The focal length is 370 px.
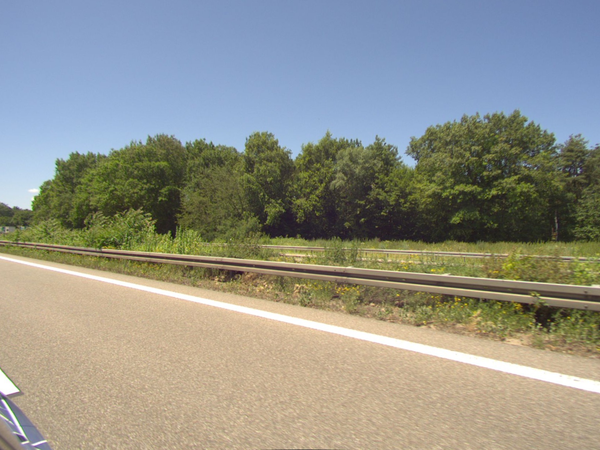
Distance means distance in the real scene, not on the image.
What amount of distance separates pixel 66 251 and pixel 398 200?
45510 millimetres

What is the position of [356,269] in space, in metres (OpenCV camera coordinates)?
(1.06, 0.81, 6.94)

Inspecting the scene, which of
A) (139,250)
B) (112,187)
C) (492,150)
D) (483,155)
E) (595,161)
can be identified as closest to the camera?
(139,250)

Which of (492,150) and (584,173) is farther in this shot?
(584,173)

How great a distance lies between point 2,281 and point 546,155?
5409 centimetres

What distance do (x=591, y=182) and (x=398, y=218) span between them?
28.9 meters

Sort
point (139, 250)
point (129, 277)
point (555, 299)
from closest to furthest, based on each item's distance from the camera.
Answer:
point (555, 299) < point (129, 277) < point (139, 250)

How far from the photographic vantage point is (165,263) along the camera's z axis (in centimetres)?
1189

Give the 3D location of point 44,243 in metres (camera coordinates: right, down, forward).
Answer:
(-14.11, 0.99, 20.85)

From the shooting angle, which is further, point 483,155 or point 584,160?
point 584,160

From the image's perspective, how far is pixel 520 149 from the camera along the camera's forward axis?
154 ft

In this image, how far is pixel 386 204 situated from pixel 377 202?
168 cm

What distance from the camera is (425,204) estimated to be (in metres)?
49.7

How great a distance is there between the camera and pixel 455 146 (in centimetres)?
5088

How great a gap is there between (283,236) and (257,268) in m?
50.1

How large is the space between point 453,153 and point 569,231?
21423 millimetres

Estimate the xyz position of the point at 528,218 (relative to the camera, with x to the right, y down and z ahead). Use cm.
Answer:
(3030, -91, 4911)

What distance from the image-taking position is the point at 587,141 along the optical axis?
5596cm

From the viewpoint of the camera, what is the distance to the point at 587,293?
185 inches

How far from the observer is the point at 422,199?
52.6m

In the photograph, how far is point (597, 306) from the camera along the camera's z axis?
465cm

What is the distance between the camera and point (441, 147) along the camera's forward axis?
54083 mm

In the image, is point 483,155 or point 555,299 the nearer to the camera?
point 555,299
